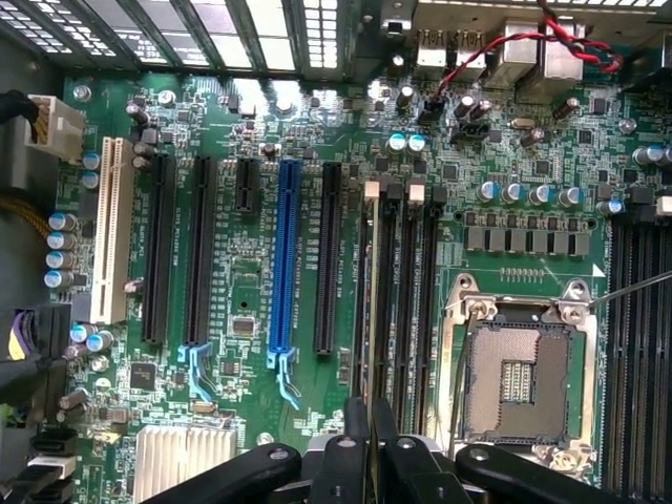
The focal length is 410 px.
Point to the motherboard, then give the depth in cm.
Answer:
(524, 168), 20.4 cm

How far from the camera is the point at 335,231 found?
0.654ft

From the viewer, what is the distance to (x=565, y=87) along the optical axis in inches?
7.29

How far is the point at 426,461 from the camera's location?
105mm

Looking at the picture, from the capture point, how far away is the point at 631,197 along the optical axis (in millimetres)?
199

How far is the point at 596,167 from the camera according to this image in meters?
0.204

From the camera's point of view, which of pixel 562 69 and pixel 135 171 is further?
pixel 135 171

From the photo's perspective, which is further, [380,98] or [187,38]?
[380,98]

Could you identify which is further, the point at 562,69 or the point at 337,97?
the point at 337,97

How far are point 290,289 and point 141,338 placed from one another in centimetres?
7.3

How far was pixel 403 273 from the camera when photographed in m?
0.201

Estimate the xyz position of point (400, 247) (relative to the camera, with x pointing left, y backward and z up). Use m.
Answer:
(-0.032, -0.201, 0.005)

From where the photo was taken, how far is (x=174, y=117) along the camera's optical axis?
0.667 ft

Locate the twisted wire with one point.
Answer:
(588, 45)

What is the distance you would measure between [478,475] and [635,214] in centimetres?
15.4

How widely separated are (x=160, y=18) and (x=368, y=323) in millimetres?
157

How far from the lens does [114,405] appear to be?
7.87 inches

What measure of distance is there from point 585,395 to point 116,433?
230 mm

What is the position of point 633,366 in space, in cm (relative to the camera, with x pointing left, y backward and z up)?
(-14.6, -19.9, -5.4)
